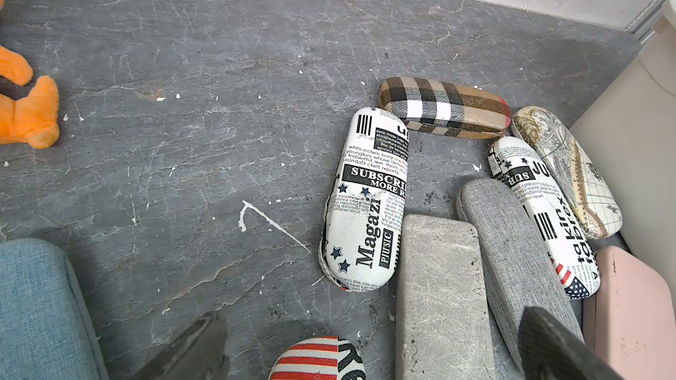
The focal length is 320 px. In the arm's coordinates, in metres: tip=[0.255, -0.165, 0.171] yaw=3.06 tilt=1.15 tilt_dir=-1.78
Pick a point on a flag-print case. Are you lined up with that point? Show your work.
Flag-print case: pixel (314, 375)
Going straight down, the gripper lands at: (318, 378)
Error right in the image ≈ -0.002 m
Error up in the image ≈ 0.002 m
Image right, in the arm's axes = (cos(yaw), sin(yaw)) = (cos(3.06), sin(3.06)) = (-0.997, 0.082)
Image up, in the arm's axes = (-sin(yaw), cos(yaw)) = (-0.082, -0.997)
Move = error right · image right + error up · image up = -0.002 · (-0.997, 0.082) + 0.002 · (-0.082, -0.997) = (0.002, -0.002) m
Target = tip + move = (0.255, -0.165) + (0.002, -0.002) = (0.257, -0.167) m
Distance to move = √(0.002² + (-0.002)²) = 0.003 m
Lined up (within 0.02 m)? 0.003 < 0.02, so yes
